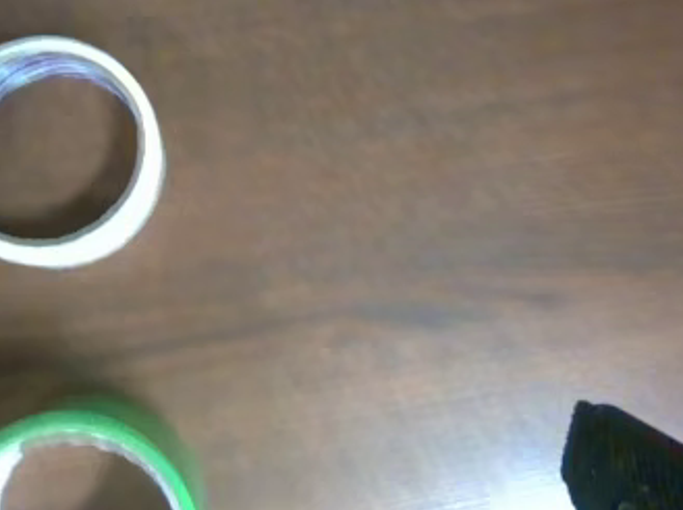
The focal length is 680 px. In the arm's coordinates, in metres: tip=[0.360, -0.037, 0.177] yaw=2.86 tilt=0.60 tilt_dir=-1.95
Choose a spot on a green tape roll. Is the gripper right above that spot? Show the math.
Green tape roll: at (102, 421)
Going straight down, the gripper lands at: (225, 348)
Offset right in the image ≈ -0.045 m
Offset up in the image ≈ -0.024 m
Image right, in the arm's axes = (cos(yaw), sin(yaw)) = (cos(2.86), sin(2.86)) = (-0.961, 0.278)
Image up, in the arm's axes = (-sin(yaw), cos(yaw)) = (-0.278, -0.961)
Move = offset right * image right + offset up * image up = -0.045 * (-0.961, 0.278) + (-0.024) * (-0.278, -0.961) = (0.050, 0.011) m
New position = tip + move = (0.360, -0.037) + (0.050, 0.011) = (0.410, -0.026) m
Length of the move = sqrt(0.050^2 + 0.011^2) = 0.051 m
Lined up (within 0.02 m)? 0.051 >= 0.02, so no
